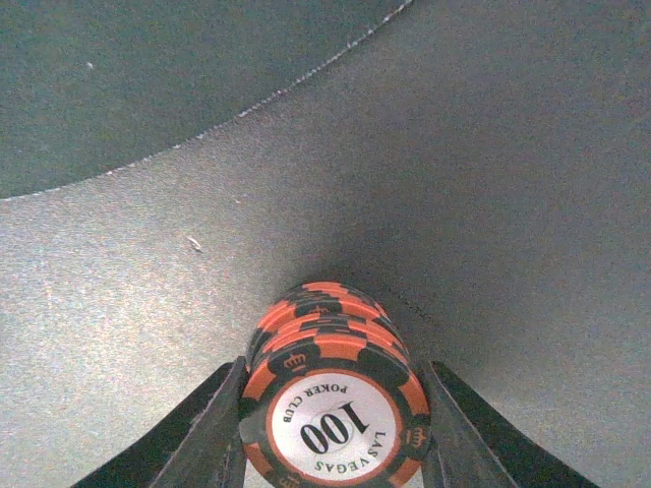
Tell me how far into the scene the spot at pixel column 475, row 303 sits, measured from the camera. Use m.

0.109 meters

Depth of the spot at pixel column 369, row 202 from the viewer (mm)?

104 millimeters

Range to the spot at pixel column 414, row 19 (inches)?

3.7 inches

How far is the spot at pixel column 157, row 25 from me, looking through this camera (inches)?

3.8 inches

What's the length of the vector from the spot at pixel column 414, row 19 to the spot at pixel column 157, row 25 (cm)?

6.2 centimeters

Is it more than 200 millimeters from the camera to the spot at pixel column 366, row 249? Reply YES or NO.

NO

